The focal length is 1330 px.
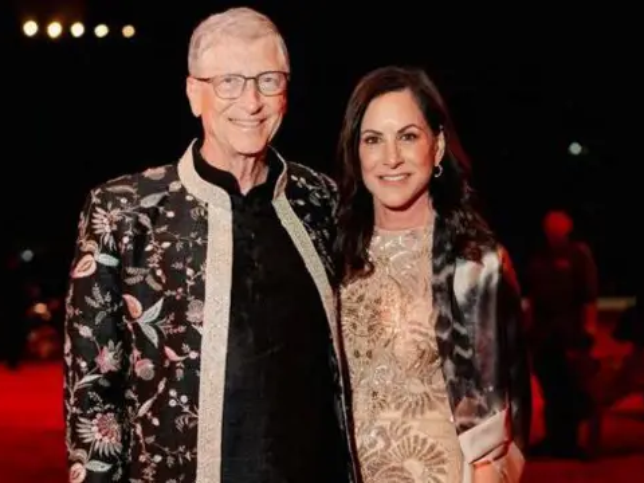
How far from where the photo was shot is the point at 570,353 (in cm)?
856

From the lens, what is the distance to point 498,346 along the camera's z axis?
9.72 ft

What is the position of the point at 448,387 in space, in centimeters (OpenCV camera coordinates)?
(29, 33, 301)

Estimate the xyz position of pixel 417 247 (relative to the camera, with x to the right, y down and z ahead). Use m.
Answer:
(0.23, 0.01, 3.17)

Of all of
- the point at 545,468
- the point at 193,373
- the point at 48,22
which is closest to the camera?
the point at 193,373

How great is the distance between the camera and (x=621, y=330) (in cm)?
1119

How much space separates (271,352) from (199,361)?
16cm

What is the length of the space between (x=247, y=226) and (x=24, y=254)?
23365 mm

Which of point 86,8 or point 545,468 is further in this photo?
point 86,8

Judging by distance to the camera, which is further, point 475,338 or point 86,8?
point 86,8

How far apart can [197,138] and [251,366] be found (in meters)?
0.60

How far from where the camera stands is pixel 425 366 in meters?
3.09

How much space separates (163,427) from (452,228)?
0.84 metres

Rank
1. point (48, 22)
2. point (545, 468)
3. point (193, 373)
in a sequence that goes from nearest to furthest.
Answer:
point (193, 373), point (545, 468), point (48, 22)

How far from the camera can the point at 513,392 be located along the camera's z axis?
2.98 metres

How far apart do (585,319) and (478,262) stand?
6366mm

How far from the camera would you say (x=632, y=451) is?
8.81 meters

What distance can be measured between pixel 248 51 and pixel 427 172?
55 centimetres

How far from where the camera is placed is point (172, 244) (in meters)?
2.82

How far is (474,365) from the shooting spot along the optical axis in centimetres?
296

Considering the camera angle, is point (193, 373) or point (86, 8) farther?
point (86, 8)

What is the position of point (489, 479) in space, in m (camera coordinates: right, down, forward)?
(0.37, 0.53, 2.95)

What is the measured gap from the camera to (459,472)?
120 inches
